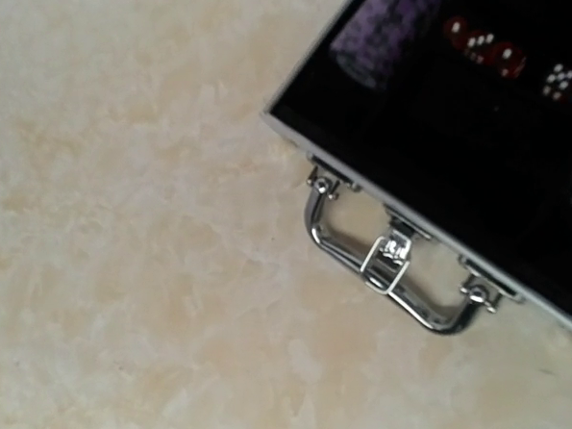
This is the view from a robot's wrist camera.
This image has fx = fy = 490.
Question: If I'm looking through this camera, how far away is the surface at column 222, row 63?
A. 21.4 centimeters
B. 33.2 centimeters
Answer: B. 33.2 centimeters

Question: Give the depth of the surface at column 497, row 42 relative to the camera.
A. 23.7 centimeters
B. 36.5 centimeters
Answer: A. 23.7 centimeters

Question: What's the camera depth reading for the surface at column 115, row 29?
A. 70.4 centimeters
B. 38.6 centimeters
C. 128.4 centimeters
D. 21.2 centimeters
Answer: B. 38.6 centimeters

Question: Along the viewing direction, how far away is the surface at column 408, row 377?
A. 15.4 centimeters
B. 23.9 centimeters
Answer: B. 23.9 centimeters

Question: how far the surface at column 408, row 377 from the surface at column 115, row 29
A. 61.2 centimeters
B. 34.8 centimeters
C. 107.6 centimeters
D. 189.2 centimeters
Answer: B. 34.8 centimeters

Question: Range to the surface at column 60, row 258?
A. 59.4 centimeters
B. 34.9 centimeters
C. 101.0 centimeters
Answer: B. 34.9 centimeters

